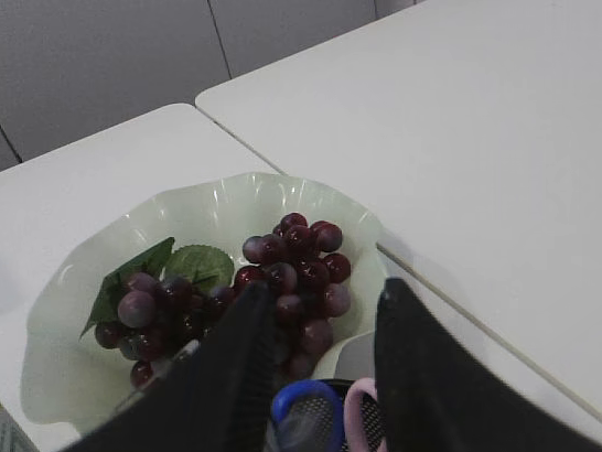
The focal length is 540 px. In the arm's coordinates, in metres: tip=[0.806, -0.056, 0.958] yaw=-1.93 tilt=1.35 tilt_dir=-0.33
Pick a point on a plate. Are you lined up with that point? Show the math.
Plate: at (70, 303)
Going straight down, the gripper lands: below the picture
Gap right in the picture ≈ -0.173 m
Gap up in the picture ≈ 0.151 m
Picture right, in the arm's axes = (cos(yaw), sin(yaw)) = (cos(-1.93), sin(-1.93)) = (-0.352, -0.936)
Picture up, in the arm's axes = (-sin(yaw), cos(yaw)) = (0.936, -0.352)
Move = gap right × picture right + gap up × picture up = -0.173 × (-0.352, -0.936) + 0.151 × (0.936, -0.352) = (0.202, 0.109) m
Goal = tip + move = (0.806, -0.056) + (0.202, 0.109) = (1.008, 0.053) m
Length of the move = √(0.202² + 0.109²) = 0.230 m
Lined up (within 0.02 m)? 0.230 ≥ 0.02, so no
